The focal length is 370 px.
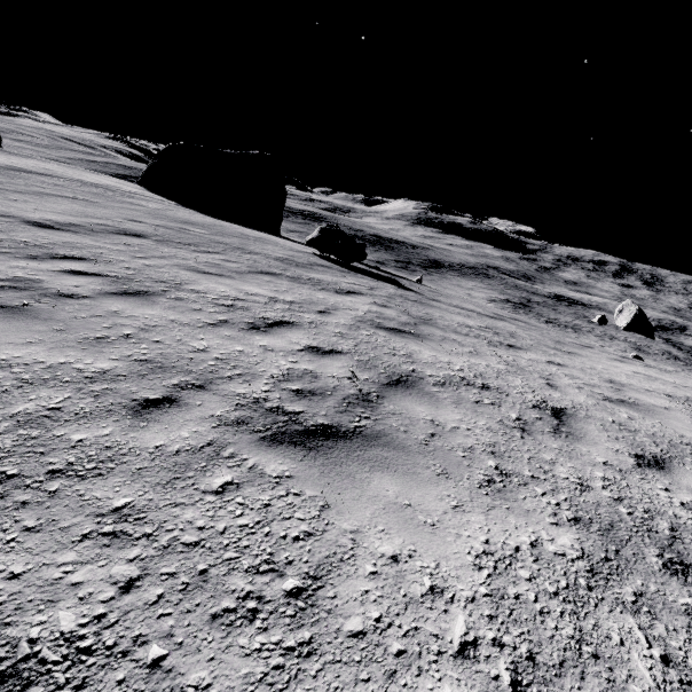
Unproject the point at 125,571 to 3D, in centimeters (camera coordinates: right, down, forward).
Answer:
(-106, 109, 177)

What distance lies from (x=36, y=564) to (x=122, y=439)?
965 mm

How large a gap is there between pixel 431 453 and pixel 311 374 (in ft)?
5.37

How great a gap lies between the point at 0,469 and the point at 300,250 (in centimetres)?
1469

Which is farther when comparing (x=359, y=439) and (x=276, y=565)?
(x=359, y=439)

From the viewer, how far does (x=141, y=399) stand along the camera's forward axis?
10.1 feet

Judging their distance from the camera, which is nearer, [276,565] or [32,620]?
[32,620]

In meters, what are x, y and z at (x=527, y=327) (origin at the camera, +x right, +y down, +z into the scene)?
(6.43, -0.67, 12.92)

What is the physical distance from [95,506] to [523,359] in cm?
753

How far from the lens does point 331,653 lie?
1.62 meters

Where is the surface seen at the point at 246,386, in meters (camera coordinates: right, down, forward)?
(-0.99, 0.41, 3.67)

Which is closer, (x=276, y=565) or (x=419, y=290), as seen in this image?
(x=276, y=565)

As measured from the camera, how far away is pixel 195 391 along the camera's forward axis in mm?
3385

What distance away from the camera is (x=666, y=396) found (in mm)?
7659

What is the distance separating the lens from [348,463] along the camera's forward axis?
115 inches

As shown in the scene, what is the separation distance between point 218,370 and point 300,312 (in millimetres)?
2841

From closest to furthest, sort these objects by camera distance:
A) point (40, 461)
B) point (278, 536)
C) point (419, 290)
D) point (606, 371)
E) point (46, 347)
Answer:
point (278, 536)
point (40, 461)
point (46, 347)
point (606, 371)
point (419, 290)

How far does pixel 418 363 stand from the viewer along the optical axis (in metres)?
5.40

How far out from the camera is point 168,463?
249 cm

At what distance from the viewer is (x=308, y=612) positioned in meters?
1.77

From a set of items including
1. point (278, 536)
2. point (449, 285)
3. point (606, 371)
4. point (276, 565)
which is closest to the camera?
point (276, 565)

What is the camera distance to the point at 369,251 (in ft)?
224

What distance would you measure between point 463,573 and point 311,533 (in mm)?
934
